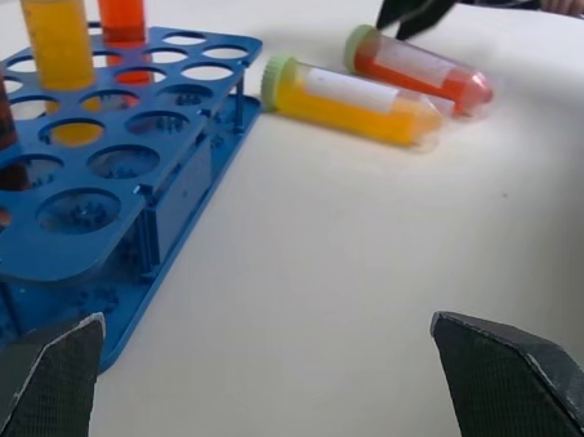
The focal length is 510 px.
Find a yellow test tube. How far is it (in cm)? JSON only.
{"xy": [355, 105], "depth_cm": 30.8}
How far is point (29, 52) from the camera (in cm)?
29.2
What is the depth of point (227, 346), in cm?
18.4
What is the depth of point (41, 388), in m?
0.07
